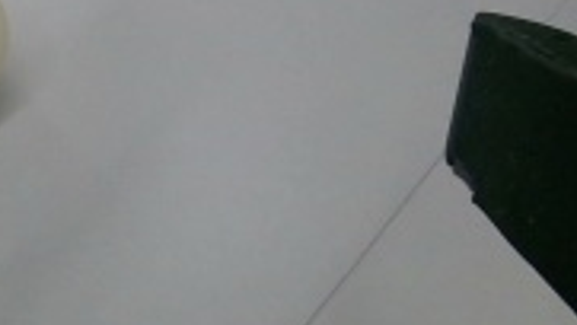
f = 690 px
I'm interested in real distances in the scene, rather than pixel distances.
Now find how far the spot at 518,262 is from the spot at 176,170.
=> about 10.7 cm
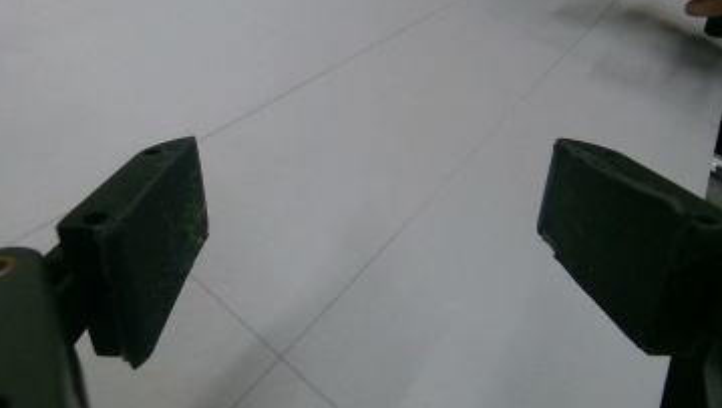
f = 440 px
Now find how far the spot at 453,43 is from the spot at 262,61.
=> about 13.6 cm
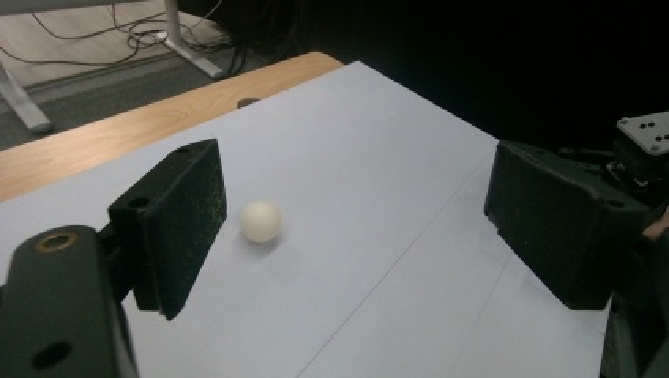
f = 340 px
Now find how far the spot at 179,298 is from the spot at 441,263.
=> about 33.0 cm
